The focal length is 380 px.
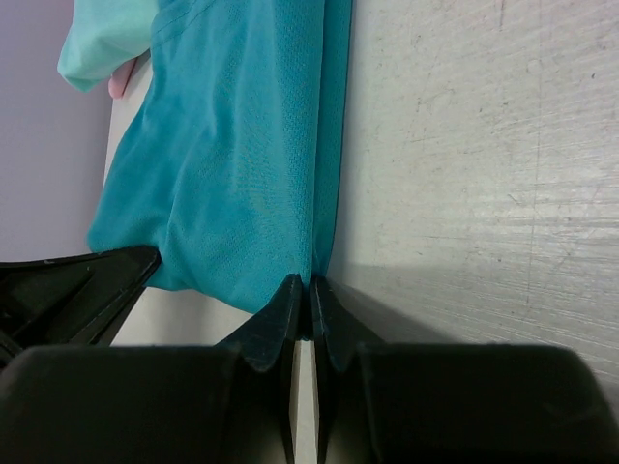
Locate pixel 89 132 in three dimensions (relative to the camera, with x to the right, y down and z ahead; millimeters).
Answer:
(-356, -160, 615)

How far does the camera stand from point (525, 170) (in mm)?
96

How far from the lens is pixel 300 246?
0.481 ft

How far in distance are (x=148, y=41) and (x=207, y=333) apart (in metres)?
0.299

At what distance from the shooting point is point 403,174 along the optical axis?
127mm

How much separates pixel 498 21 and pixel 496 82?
0.057 feet

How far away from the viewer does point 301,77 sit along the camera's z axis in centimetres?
14.8

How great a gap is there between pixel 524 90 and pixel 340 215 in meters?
0.074

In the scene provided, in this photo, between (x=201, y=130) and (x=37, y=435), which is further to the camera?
(x=201, y=130)

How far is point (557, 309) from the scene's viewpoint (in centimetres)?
8.7

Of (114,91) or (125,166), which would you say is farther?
(114,91)

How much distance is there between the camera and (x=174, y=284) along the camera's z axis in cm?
23.1

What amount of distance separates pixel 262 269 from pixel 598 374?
124 millimetres

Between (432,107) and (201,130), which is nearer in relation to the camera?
(432,107)

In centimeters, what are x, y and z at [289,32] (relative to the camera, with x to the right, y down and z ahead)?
(-0.7, -7.9, 15.0)

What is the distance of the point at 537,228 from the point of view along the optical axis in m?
0.092

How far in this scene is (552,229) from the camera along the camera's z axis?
0.294ft
